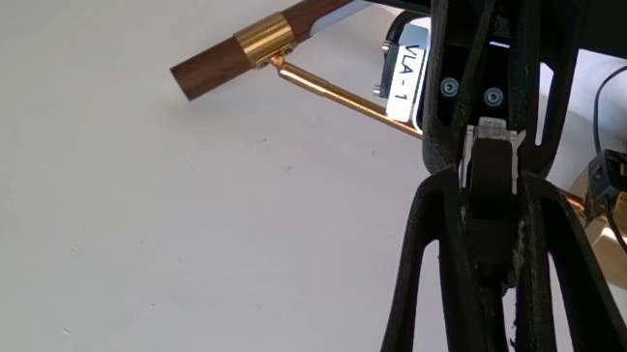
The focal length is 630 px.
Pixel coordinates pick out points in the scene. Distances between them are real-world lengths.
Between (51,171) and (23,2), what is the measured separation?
20.7cm

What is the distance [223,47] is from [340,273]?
0.234 metres

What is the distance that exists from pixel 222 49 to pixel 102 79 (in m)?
0.119

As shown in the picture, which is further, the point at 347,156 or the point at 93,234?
the point at 347,156

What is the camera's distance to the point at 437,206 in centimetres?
11.6

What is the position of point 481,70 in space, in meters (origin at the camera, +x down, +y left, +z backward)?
(-0.026, -0.041, -0.151)

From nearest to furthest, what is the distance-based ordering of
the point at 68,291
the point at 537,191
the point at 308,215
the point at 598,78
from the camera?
the point at 537,191 < the point at 68,291 < the point at 308,215 < the point at 598,78

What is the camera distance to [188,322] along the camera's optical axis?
0.508m

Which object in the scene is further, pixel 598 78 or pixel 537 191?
pixel 598 78

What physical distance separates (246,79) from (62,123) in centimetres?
18.1

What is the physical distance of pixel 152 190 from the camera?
580 mm

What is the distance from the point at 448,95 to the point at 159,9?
62.5 cm

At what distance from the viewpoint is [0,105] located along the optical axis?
59.7 centimetres

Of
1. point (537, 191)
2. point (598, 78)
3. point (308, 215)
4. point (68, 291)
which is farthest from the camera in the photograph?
point (598, 78)

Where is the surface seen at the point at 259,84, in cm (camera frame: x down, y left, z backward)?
(-9.5, 5.3, -69.7)

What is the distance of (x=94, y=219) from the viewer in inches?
21.63

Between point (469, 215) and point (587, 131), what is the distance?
0.743 meters

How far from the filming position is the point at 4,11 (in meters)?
0.666

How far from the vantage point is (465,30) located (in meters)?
0.158

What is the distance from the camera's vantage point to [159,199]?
1.885ft

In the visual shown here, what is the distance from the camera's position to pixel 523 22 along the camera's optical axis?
154mm

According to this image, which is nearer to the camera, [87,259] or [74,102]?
[87,259]

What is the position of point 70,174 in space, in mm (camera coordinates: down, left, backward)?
(0, 197, -571)
